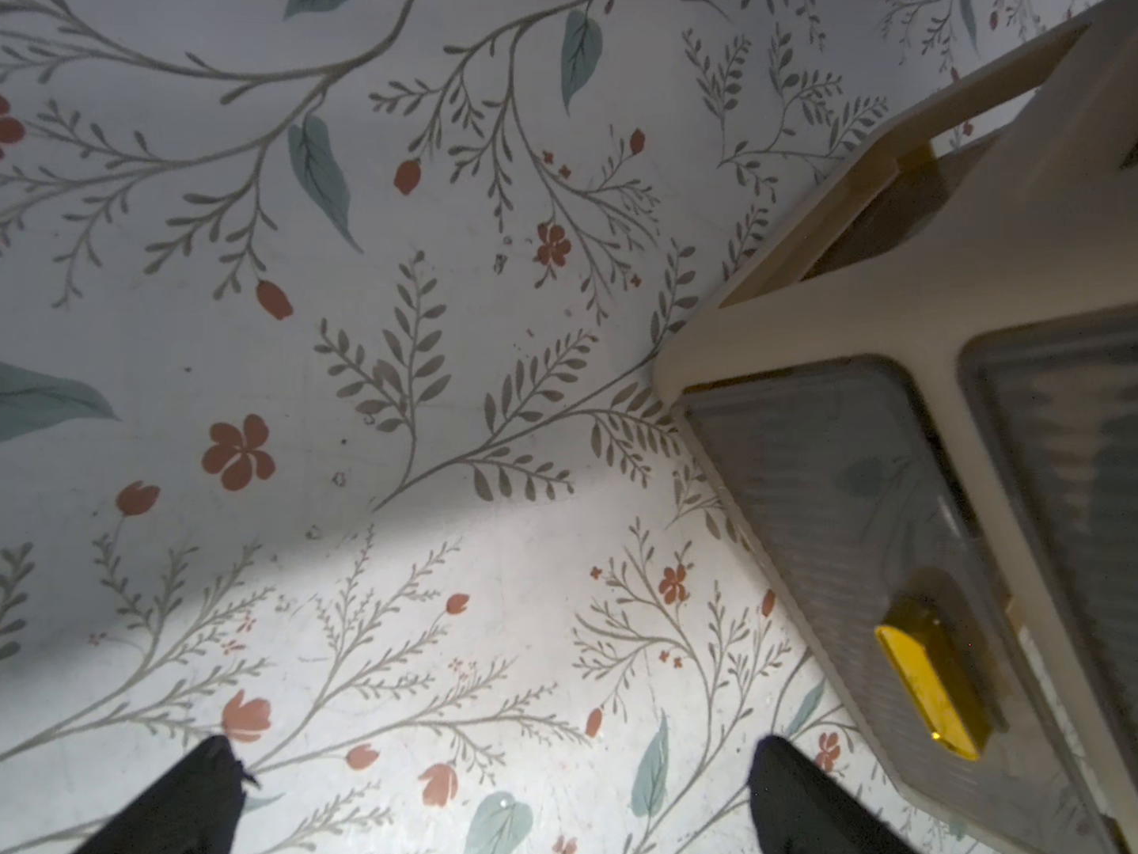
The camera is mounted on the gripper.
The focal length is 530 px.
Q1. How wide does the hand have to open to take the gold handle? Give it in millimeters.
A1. ~15 millimetres

